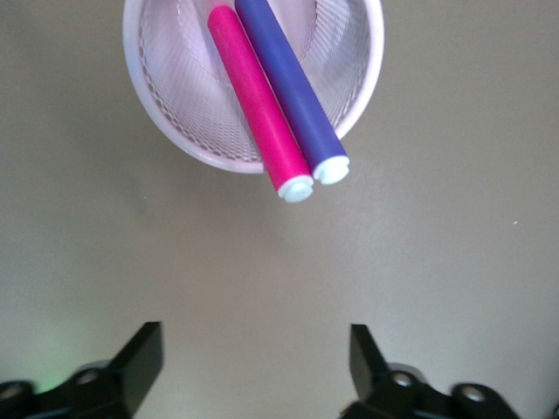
**Question:** Checking: how far is the purple pen at (288, 88) from my camera right now in cm? Digits only.
**Answer:** 13

**Question:** Need to know the nearer one: point (196, 256) or the magenta pen at (258, 114).
**Answer:** magenta pen at (258, 114)

**Question:** Report the depth value at the holder at (167, 105). In cm, please. Digits only.
**Answer:** 13

**Question:** What's the straight distance from the magenta pen at (258, 114) over to point (314, 65) in cm? Digits only.
**Answer:** 8

**Question:** Give me the depth of point (314, 65). In cm, please. Digits only.
**Answer:** 19

**Question:** Seen from the camera, which is farther off, point (499, 366) or point (482, 259)?
**Answer:** point (499, 366)

**Question:** What is the distance between the camera and point (198, 164) in cm? Digits only.
**Answer:** 25

**Question:** What's the z-distance of point (308, 268) from the camera in cm? Digits only.
**Answer:** 34

